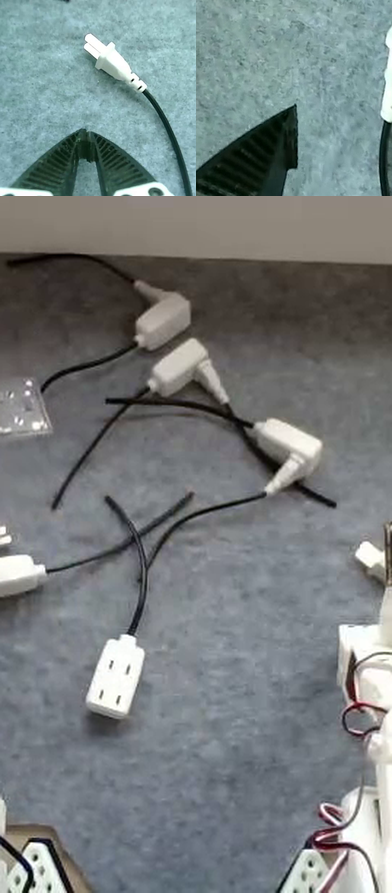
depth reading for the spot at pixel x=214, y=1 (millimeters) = 161
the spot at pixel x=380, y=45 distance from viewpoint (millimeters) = 148
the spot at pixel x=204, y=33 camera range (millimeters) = 169
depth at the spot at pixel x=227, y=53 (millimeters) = 171
